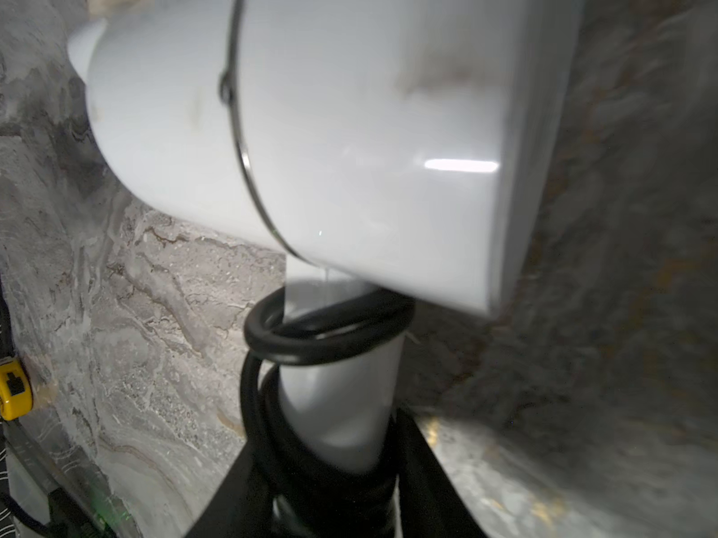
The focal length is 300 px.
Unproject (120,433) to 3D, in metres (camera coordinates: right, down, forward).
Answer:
(-0.194, 0.125, 0.236)

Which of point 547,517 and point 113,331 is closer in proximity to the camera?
point 547,517

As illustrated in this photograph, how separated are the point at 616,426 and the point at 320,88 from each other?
11.2cm

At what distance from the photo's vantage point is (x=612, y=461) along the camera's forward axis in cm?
9.1

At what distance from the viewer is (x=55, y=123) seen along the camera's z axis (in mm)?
232

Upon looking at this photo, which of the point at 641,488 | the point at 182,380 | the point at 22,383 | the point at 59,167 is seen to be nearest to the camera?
the point at 641,488

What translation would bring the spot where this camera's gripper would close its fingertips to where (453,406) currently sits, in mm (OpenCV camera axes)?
(38, -3, 14)

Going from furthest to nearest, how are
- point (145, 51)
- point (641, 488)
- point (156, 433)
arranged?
point (156, 433), point (641, 488), point (145, 51)

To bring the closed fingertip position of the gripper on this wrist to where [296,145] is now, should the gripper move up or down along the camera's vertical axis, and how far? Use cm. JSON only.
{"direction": "up", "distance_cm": 6.8}

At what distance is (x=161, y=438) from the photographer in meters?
0.21

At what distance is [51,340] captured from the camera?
287 mm

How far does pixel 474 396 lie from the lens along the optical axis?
10.6 centimetres

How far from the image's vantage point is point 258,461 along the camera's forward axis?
68 mm

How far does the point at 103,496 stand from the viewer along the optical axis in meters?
0.27

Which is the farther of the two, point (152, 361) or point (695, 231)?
point (152, 361)

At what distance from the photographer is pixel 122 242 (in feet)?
0.66

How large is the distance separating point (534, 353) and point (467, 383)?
0.076 ft

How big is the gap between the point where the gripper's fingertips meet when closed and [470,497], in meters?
0.05

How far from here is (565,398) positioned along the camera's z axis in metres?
0.09

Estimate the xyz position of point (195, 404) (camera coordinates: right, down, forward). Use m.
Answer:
(-0.101, 0.078, 0.182)

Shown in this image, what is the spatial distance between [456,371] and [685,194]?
0.07 meters

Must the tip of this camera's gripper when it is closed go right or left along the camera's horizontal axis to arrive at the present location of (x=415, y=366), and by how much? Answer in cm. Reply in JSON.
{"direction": "right", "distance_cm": 2.6}

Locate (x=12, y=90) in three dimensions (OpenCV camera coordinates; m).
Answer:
(-0.336, -0.161, 0.268)

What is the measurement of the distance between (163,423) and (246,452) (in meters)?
0.18

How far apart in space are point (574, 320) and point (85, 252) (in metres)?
0.32

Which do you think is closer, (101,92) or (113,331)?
(101,92)
